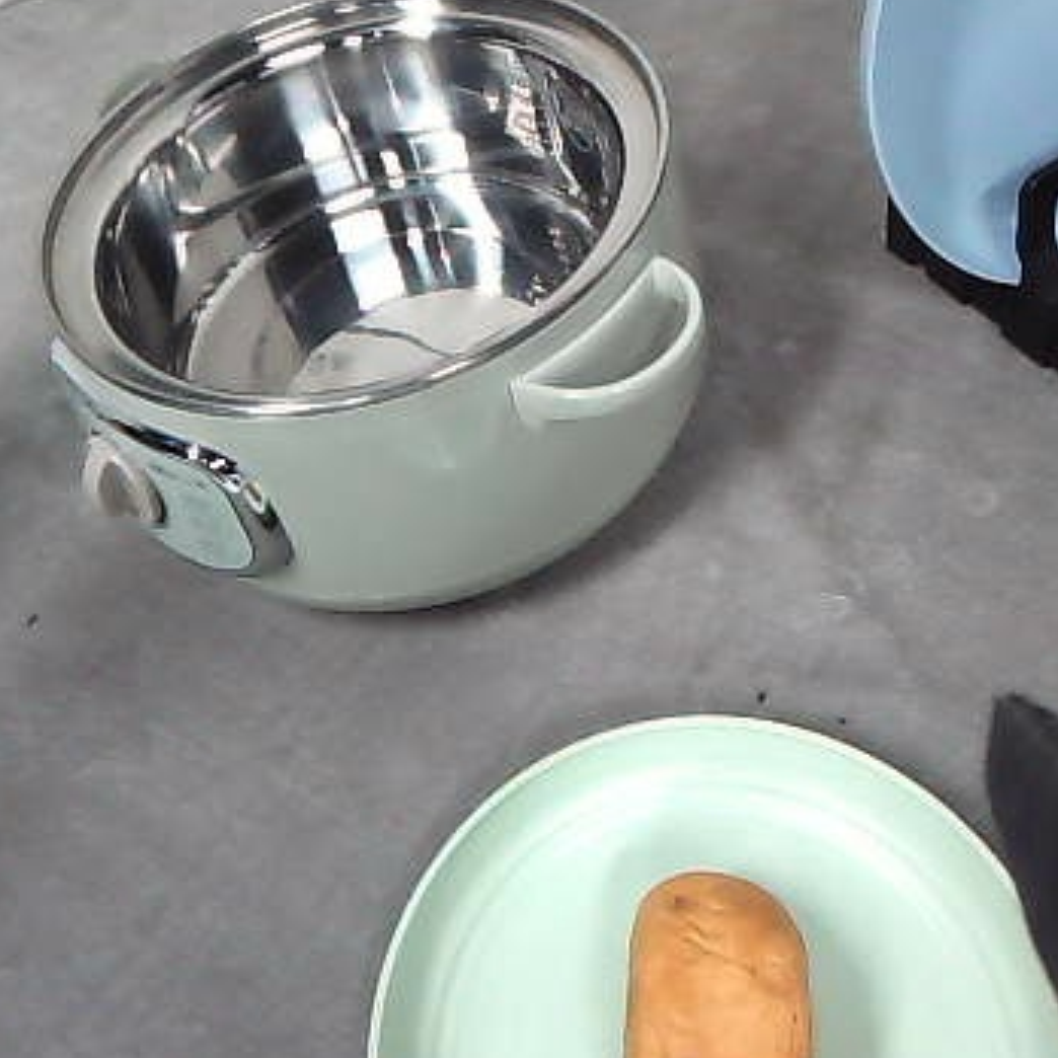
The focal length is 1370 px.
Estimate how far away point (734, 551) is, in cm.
52.5
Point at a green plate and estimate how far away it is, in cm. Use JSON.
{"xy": [947, 1050], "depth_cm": 39.3}
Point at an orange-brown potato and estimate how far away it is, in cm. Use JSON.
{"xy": [715, 1019], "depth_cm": 36.5}
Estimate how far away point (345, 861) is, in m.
0.48
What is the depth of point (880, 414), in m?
0.55
